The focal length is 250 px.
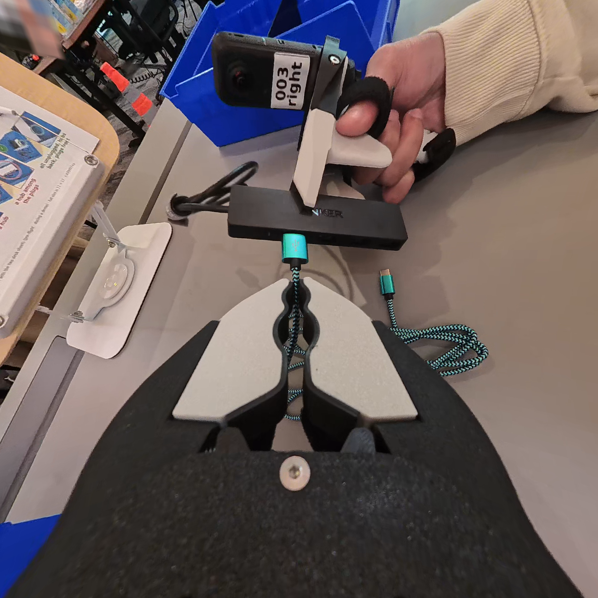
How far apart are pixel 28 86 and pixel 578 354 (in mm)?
555

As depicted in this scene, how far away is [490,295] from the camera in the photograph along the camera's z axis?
188 mm

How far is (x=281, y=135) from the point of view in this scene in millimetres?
372

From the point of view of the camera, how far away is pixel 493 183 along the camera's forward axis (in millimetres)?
216

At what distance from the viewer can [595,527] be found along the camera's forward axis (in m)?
0.131

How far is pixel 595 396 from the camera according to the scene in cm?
14.8

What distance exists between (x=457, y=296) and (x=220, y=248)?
0.279 metres

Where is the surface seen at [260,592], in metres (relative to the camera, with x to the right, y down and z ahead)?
(-0.006, 0.042, 0.036)

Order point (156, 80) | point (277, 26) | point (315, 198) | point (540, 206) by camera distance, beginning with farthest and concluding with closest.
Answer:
point (156, 80), point (277, 26), point (540, 206), point (315, 198)

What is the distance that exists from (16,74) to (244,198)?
1.157 ft

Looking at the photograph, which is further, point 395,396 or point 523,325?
point 523,325

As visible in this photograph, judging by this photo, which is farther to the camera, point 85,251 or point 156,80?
point 156,80

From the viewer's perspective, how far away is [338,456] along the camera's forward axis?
0.170ft

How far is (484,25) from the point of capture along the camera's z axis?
17.4cm

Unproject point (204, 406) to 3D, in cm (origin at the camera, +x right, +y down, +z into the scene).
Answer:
(-2.4, 2.8, 6.5)

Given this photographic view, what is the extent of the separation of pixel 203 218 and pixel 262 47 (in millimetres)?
234

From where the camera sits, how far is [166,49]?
98.18 inches

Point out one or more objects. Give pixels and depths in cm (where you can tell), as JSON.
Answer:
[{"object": "instruction board", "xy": [39, 201], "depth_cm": 26.7}, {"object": "teal braided cable", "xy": [295, 291]}, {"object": "coiled cable", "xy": [456, 349]}, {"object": "blue bin", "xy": [240, 122], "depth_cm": 37.4}, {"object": "flat black USB hub", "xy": [339, 223], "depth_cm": 15.0}]
